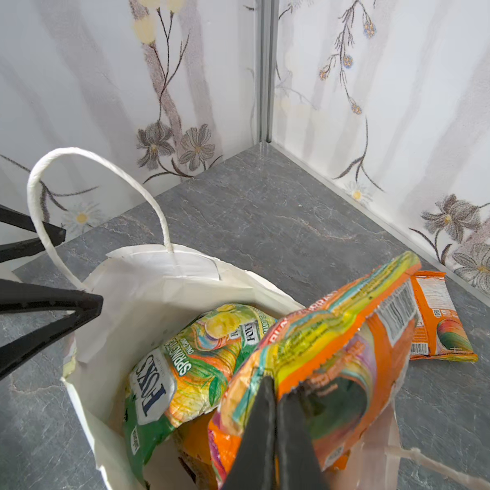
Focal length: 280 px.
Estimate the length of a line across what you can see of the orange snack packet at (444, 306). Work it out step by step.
True size ≈ 15.4 cm
Opposite edges: (444, 360), (445, 273)
Size in the image = √((445 − 444)² + (360 − 273)²) = 87 px
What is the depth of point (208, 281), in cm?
27.8
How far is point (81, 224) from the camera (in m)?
0.581
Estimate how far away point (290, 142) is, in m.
0.747
